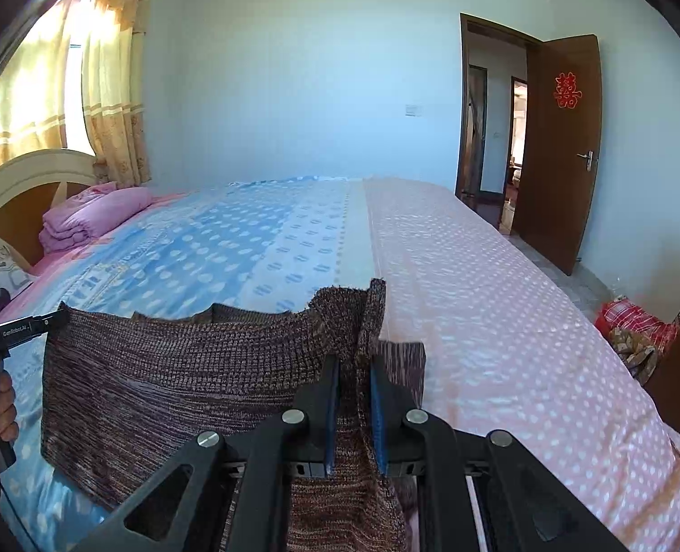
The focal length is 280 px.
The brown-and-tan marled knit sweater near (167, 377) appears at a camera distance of 15.2 cm.
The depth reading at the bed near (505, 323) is 34.9 cm.
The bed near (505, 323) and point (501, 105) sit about 418.7 cm from each other.
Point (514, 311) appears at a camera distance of 37.3 cm.
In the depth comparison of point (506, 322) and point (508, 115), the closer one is point (506, 322).
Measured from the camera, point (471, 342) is 31.9 cm away.
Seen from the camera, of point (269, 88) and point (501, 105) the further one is point (501, 105).
